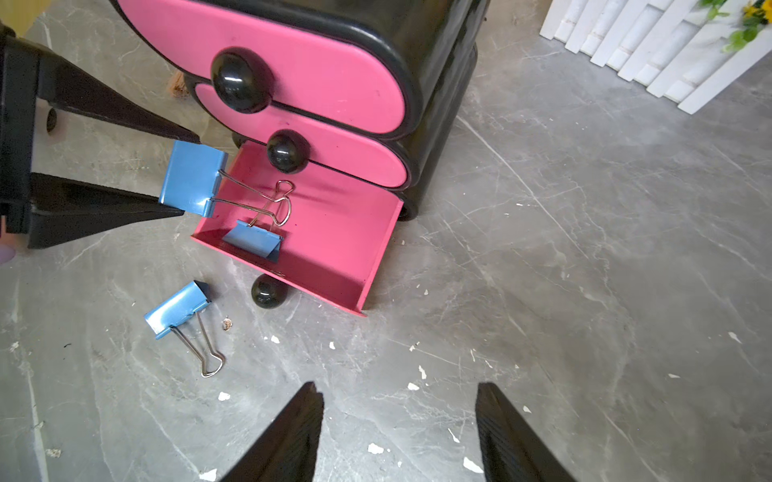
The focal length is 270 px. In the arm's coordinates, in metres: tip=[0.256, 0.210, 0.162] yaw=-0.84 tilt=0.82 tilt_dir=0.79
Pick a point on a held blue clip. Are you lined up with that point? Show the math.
Held blue clip: at (193, 177)
Going straight down, the gripper lands at: (403, 368)
Offset right in the image ≈ -0.157 m
Offset up in the image ≈ 0.126 m
Image right, in the arm's axes = (cos(yaw), sin(yaw)) = (cos(-0.84), sin(-0.84)) = (0.667, -0.745)
Image up, in the arm's axes = (-sin(yaw), cos(yaw)) = (0.745, 0.667)
Move = offset right × image right + offset up × image up = -0.157 × (0.667, -0.745) + 0.126 × (0.745, 0.667) = (-0.011, 0.201) m
Goal = tip + move = (0.256, 0.210) + (-0.011, 0.201) = (0.245, 0.411) m
Distance to move = √((-0.011)² + 0.201²) = 0.201 m
Lined up (within 0.02 m)? 0.201 ≥ 0.02, so no
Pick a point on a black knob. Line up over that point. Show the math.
Black knob: at (267, 291)
Going straight down, the gripper lands at: (403, 368)
Offset right in the image ≈ -0.119 m
Offset up in the image ≈ 0.057 m
Image right, in the arm's axes = (cos(yaw), sin(yaw)) = (cos(-0.84), sin(-0.84)) = (0.667, -0.745)
Image up, in the arm's axes = (-sin(yaw), cos(yaw)) = (0.745, 0.667)
Move = offset right × image right + offset up × image up = -0.119 × (0.667, -0.745) + 0.057 × (0.745, 0.667) = (-0.037, 0.127) m
Goal = tip + move = (0.256, 0.210) + (-0.037, 0.127) = (0.219, 0.337) m
Distance to move = √((-0.037)² + 0.127²) = 0.132 m
Lined up before moving (within 0.02 m)? 0.132 ≥ 0.02, so no
